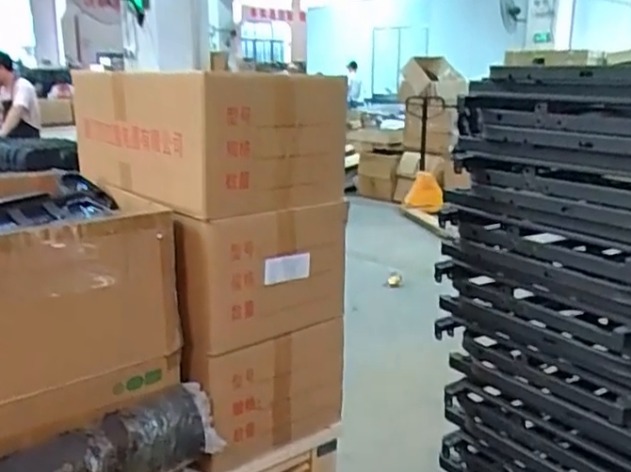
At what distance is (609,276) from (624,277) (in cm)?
3.6

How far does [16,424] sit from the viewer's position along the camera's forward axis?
1.036 metres

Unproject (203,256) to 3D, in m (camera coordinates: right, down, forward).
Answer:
(-0.204, 0.037, 1.185)

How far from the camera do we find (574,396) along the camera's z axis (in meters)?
1.245

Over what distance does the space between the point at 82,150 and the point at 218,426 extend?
757 mm

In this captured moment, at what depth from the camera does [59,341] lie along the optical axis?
1059mm

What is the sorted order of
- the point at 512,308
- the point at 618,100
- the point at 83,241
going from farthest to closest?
the point at 512,308 > the point at 618,100 > the point at 83,241

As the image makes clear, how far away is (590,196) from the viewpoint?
3.927 feet

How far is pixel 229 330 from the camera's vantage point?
47.96 inches

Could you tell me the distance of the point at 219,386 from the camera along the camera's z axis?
1236 millimetres

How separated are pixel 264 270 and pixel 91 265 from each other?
318 millimetres

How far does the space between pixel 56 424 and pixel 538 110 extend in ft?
3.360

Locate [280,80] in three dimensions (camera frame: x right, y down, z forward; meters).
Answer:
(-0.065, -0.289, 1.199)

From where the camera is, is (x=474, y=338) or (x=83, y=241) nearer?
(x=83, y=241)

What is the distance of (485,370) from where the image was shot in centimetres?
142.7

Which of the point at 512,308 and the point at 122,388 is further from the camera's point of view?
the point at 512,308

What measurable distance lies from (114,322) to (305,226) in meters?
0.394

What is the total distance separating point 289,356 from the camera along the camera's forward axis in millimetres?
1333

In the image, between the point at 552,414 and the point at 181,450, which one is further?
the point at 552,414

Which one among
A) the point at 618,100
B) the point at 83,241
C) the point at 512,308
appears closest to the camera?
the point at 83,241

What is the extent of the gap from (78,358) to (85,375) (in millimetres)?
35

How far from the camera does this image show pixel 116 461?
1.049m

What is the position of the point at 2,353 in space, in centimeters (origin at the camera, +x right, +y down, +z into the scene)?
(-46.7, 17.5, 96.5)
